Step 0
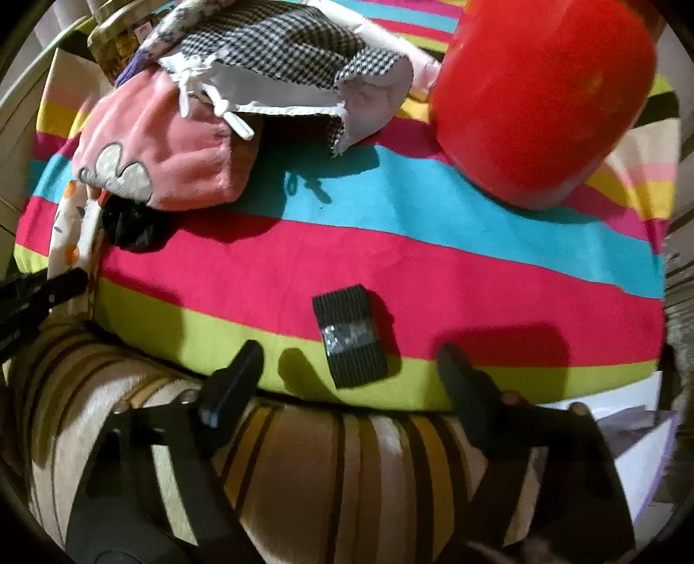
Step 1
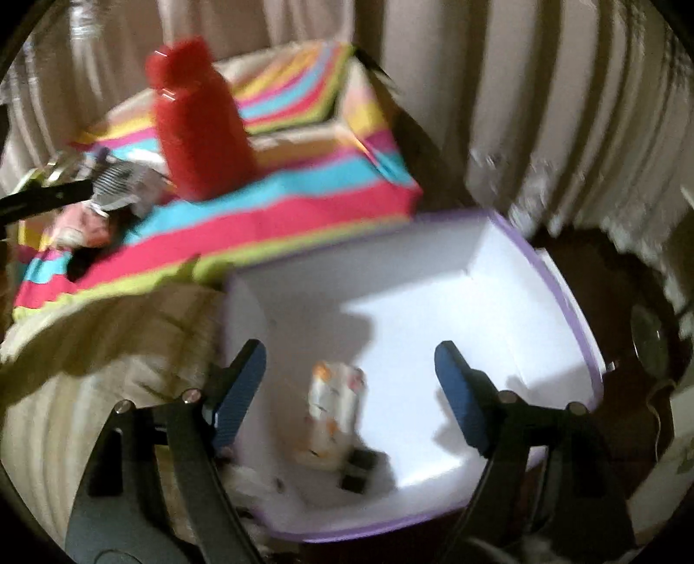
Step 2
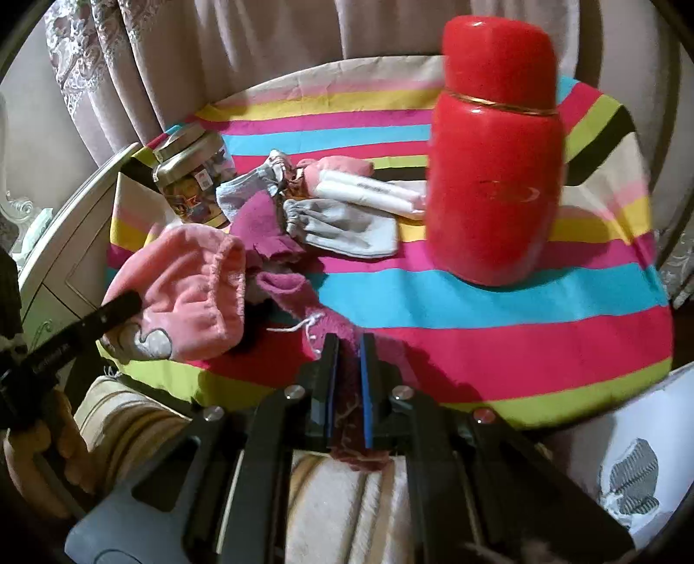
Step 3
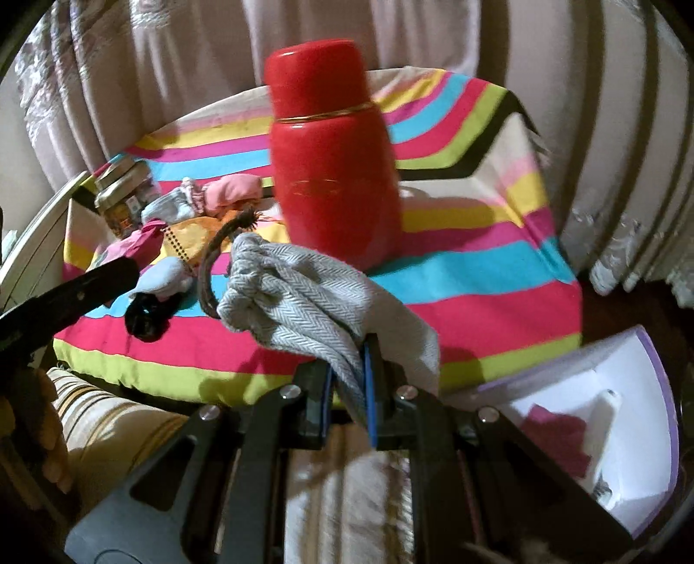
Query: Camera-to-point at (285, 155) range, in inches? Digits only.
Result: 8.0
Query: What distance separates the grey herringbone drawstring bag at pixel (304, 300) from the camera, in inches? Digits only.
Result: 3.9
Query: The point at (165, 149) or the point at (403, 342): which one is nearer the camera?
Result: point at (403, 342)
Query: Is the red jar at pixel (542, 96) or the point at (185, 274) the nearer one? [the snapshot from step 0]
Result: red jar at pixel (542, 96)
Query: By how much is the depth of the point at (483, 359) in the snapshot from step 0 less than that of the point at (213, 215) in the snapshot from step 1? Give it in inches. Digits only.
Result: 7.5
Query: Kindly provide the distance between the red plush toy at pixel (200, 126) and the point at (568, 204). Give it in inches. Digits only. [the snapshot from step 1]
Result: 48.2
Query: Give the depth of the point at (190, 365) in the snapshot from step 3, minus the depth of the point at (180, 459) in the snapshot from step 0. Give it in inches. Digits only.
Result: 7.3
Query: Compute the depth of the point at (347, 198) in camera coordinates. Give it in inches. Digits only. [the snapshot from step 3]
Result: 8.5
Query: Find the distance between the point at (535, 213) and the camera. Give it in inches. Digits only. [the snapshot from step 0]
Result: 6.1
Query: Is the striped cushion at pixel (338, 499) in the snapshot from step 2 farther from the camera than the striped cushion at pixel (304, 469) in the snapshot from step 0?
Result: Yes.
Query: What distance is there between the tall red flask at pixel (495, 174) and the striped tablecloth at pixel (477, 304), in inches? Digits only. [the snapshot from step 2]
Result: 4.8
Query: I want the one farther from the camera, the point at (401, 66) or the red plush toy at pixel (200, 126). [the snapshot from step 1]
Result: point at (401, 66)
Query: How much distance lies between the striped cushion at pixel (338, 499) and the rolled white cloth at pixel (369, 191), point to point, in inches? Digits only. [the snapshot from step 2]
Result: 11.2
